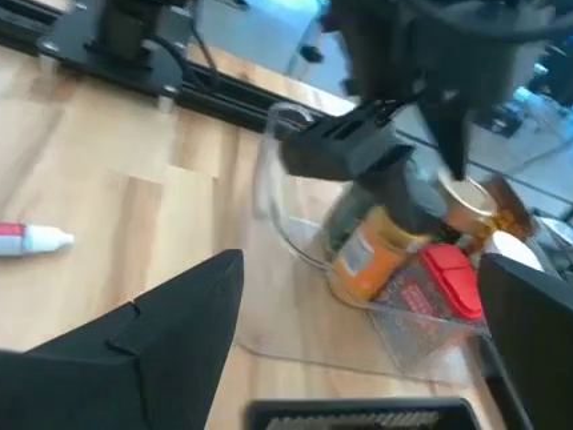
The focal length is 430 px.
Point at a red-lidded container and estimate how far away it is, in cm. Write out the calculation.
Position in the image: (431, 288)
Edge pixels: (406, 264), (452, 346)
Apparent size = sqrt((452 - 406)^2 + (346 - 264)^2) = 94 px
Physical size: about 6.8 cm
Depth = focal length * physical size / apparent size = 430 * 6.8 / 94 = 31.1 cm
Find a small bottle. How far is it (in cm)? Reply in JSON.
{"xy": [7, 238], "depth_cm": 24.9}
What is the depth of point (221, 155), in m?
0.435
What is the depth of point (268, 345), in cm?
30.1
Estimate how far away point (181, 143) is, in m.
0.418
